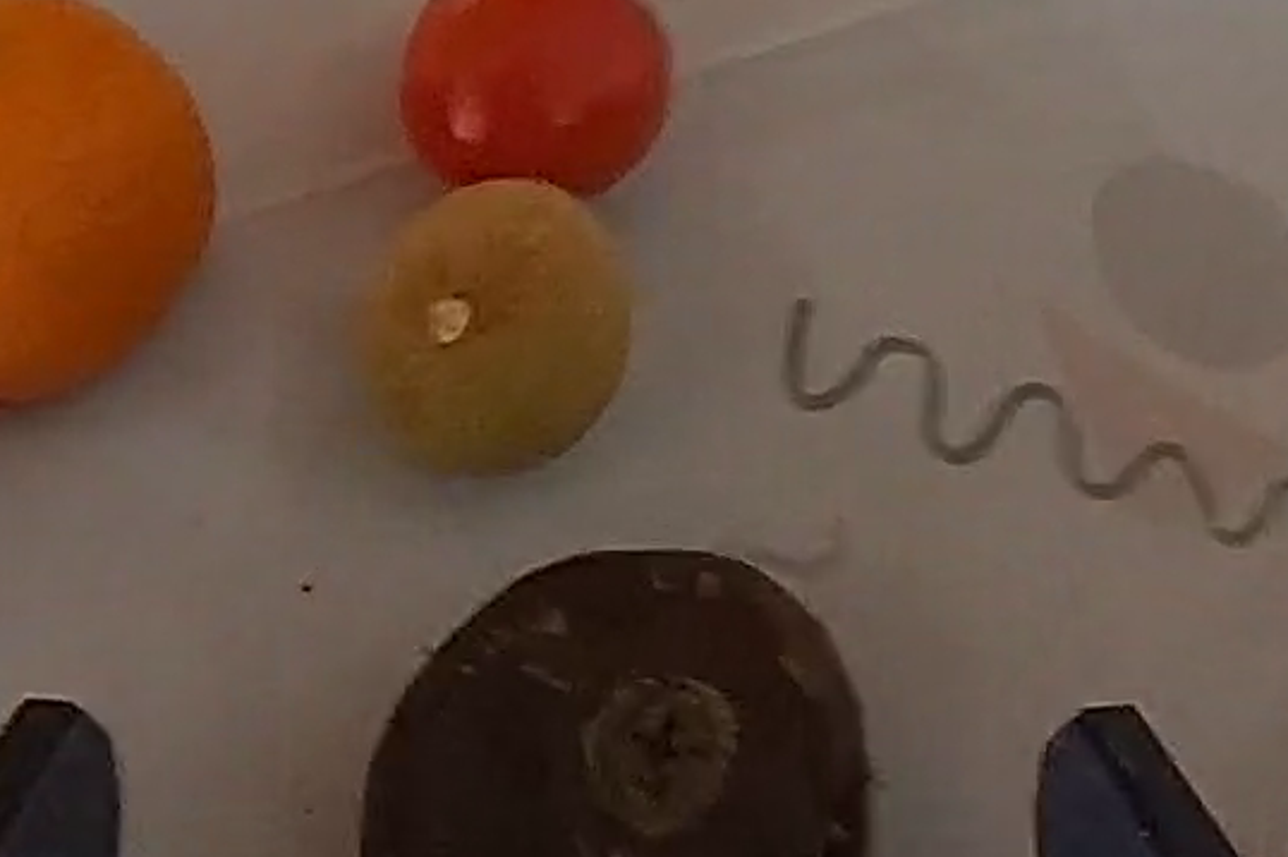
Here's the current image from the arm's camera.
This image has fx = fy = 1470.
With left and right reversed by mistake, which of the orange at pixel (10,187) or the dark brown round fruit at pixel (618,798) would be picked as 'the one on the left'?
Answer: The dark brown round fruit.
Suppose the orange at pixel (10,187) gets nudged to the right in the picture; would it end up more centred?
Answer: Yes.
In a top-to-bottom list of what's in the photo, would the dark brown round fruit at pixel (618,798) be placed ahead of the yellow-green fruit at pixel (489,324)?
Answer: No.
